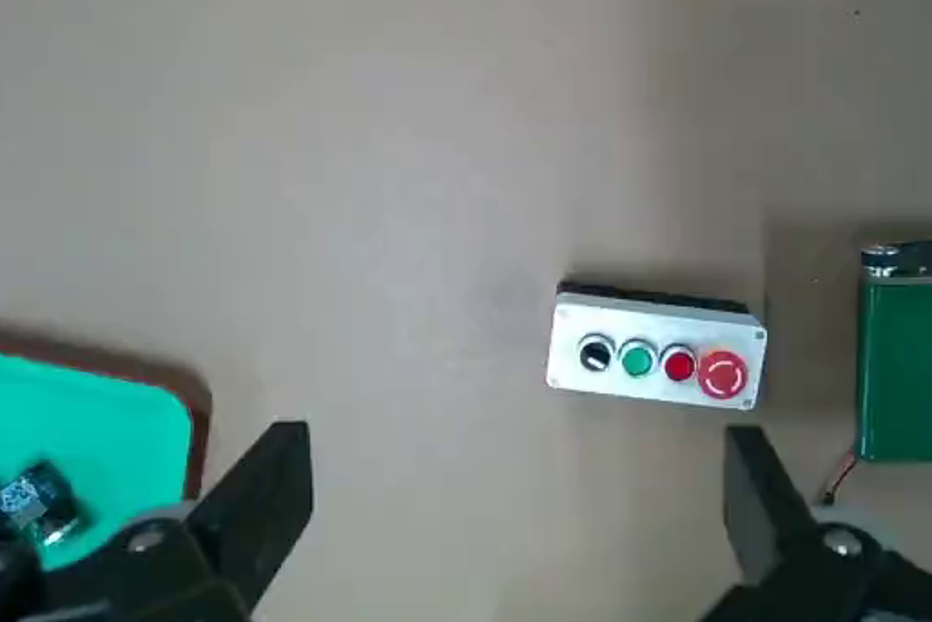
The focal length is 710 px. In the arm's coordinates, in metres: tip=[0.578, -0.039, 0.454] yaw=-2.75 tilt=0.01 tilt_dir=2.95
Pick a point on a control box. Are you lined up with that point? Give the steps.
Control box: at (622, 343)
Where the gripper would land: (552, 195)
Gap right in the image ≈ 0.056 m
Gap up in the image ≈ -0.112 m
Image right, in the arm's axes = (cos(yaw), sin(yaw)) = (cos(-2.75), sin(-2.75)) = (-0.924, -0.382)
Image up, in the arm's axes = (-sin(yaw), cos(yaw)) = (0.382, -0.924)
Move = gap right × image right + gap up × image up = 0.056 × (-0.924, -0.382) + (-0.112) × (0.382, -0.924) = (-0.095, 0.082) m
Target = tip + move = (0.578, -0.039) + (-0.095, 0.082) = (0.483, 0.043) m
Distance to move = √((-0.095)² + 0.082²) = 0.125 m
Lined up (within 0.02 m)? 0.125 ≥ 0.02, so no
